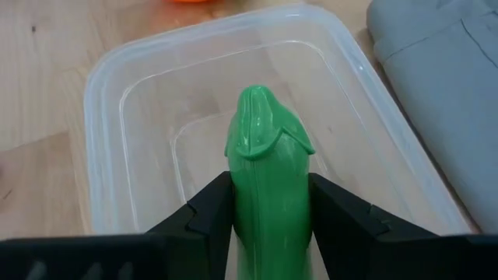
- If only the left half of the picture were blacked out, would the flat grey folded cloth at (x=436, y=92) be mostly blacked out too?
Options: yes | no
- no
- Because of the flat grey folded cloth at (x=436, y=92), which side of the frame is the risky lane, right or left?
Options: right | left
- right
